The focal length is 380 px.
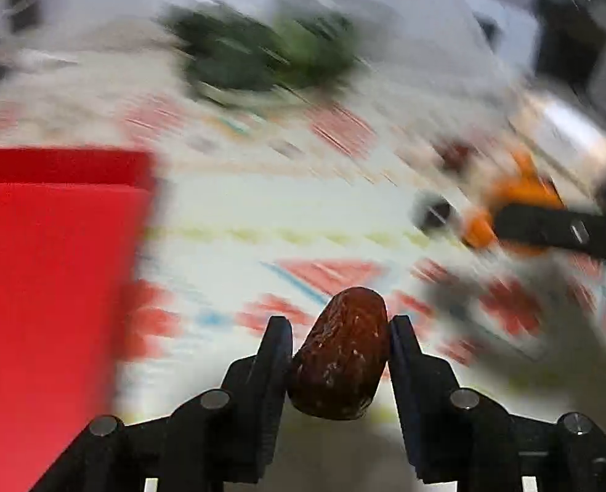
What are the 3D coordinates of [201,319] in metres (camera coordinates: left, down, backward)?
(0.055, 0.040, -0.197)

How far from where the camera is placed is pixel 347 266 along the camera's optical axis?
23.7 centimetres

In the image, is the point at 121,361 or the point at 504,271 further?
the point at 504,271

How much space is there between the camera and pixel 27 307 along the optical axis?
17.5 centimetres

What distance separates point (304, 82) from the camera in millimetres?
349

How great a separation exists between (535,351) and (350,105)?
30.2 centimetres

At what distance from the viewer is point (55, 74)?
35.8 cm

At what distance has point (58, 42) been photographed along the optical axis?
368mm

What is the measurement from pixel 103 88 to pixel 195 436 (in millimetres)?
396

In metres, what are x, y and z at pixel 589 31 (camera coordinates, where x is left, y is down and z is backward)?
(-1.191, -0.906, -1.065)

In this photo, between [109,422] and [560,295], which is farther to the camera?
[560,295]

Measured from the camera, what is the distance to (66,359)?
0.533ft

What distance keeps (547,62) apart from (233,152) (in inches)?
60.74

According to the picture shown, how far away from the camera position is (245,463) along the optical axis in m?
0.068

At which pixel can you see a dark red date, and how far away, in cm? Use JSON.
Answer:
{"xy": [337, 357], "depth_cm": 10.1}

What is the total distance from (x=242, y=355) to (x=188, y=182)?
13.9cm

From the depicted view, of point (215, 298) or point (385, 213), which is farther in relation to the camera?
point (385, 213)

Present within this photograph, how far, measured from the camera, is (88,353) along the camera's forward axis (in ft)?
0.550
